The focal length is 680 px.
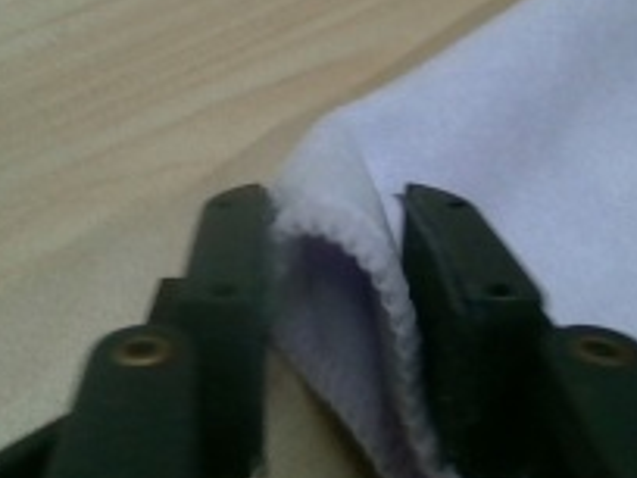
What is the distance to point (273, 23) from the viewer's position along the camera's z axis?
0.474ft

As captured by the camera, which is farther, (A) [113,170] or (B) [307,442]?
(A) [113,170]

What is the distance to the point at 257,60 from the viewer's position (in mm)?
138

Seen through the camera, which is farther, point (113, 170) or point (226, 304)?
point (113, 170)

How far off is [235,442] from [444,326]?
2.7 cm

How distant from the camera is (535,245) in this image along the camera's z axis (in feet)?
0.40

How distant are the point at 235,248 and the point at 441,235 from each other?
2.6cm

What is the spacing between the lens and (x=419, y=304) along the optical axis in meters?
0.09

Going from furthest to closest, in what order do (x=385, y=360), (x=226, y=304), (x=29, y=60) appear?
1. (x=29, y=60)
2. (x=385, y=360)
3. (x=226, y=304)

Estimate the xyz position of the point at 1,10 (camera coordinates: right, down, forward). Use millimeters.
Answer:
(-60, -43, 121)

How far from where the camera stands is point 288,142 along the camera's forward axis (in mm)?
130

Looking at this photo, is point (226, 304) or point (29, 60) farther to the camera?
point (29, 60)

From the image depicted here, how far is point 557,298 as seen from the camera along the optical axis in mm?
116

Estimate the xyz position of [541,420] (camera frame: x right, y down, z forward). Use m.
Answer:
(0.023, 0.019, 0.073)

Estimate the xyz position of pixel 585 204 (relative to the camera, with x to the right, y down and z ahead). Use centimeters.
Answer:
(5.2, -0.7, 13.6)

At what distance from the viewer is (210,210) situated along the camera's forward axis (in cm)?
9.4

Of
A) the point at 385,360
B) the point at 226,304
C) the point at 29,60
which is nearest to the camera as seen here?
the point at 226,304

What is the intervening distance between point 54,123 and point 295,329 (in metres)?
0.06

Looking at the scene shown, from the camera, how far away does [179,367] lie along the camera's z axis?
0.07 m

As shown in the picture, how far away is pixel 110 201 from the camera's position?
11.2 cm

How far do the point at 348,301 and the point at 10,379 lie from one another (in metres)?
0.05

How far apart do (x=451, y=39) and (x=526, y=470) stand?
11.1 cm
